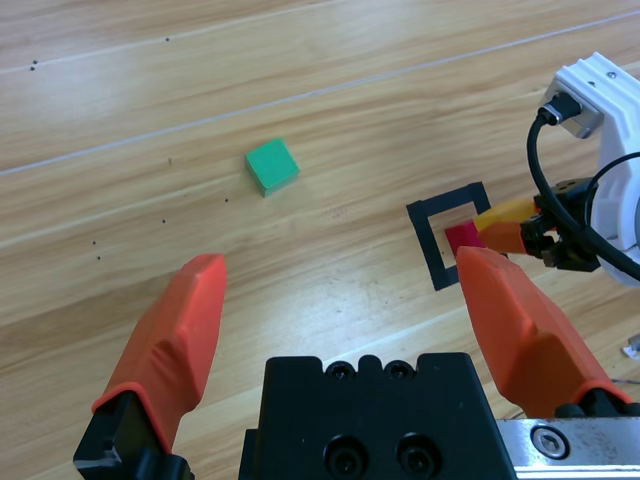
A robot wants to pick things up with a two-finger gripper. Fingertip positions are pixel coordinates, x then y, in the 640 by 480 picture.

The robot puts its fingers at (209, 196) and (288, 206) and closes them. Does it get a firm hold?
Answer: No

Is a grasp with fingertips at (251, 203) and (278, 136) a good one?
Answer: Yes

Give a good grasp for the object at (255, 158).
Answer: [[245, 185], [296, 158]]

